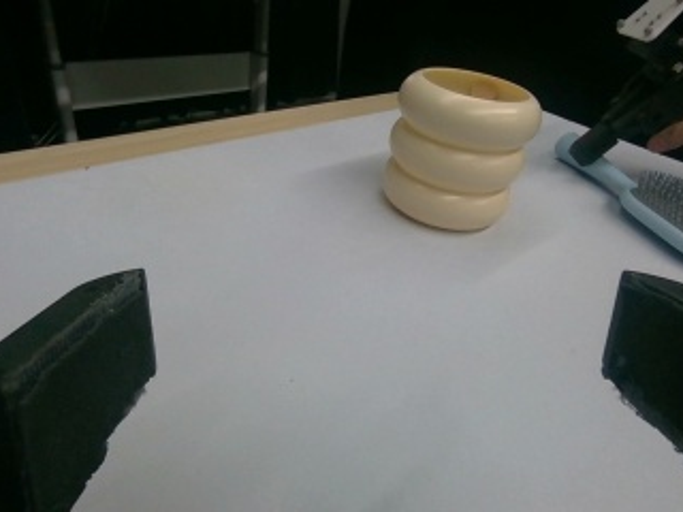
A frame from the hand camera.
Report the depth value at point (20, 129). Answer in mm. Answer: 1242 millimetres
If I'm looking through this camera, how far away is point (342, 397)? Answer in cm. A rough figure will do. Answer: 22 centimetres
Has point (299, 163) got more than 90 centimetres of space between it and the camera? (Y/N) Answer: N
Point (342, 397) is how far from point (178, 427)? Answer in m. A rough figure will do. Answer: 0.07 metres
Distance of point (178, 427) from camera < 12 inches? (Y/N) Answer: Y
